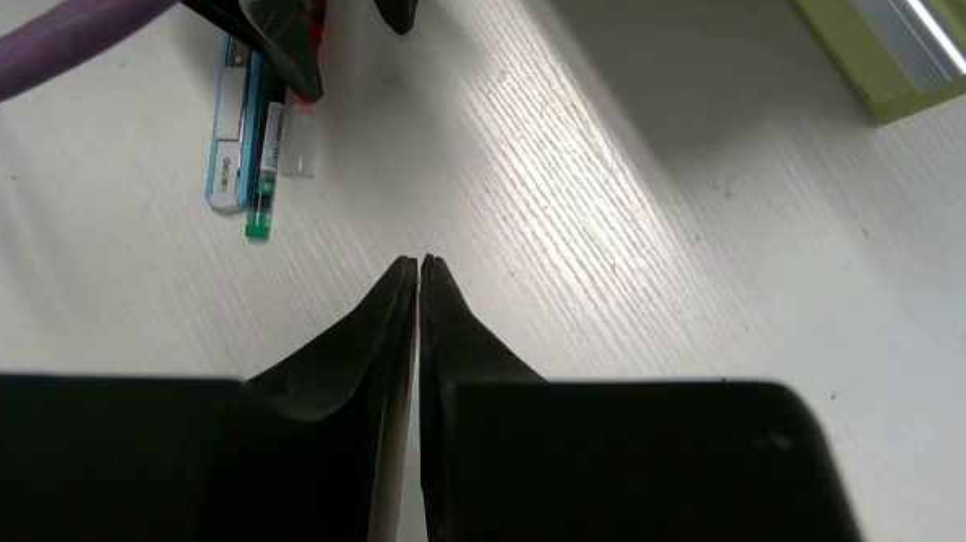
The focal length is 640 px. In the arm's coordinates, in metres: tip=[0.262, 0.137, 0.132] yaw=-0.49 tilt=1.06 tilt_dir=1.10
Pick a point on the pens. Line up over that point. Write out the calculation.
Pens: at (257, 153)
Where the gripper would land: (441, 289)
Offset right in the picture: about -0.079 m
Offset up in the picture: about 0.057 m
Picture right, in the arm's axes = (cos(yaw), sin(yaw)) = (cos(-0.49), sin(-0.49)) = (0.882, -0.471)
Picture up, in the arm's axes = (-sin(yaw), cos(yaw)) = (0.471, 0.882)
Move = offset right * picture right + offset up * picture up = -0.079 * (0.882, -0.471) + 0.057 * (0.471, 0.882) = (-0.043, 0.087) m
New position = tip + move = (0.262, 0.137) + (-0.043, 0.087) = (0.219, 0.224) m
Distance to move = sqrt((-0.043)^2 + 0.087^2) = 0.097 m
Lined up to begin with (within 0.02 m)? 0.097 >= 0.02, so no
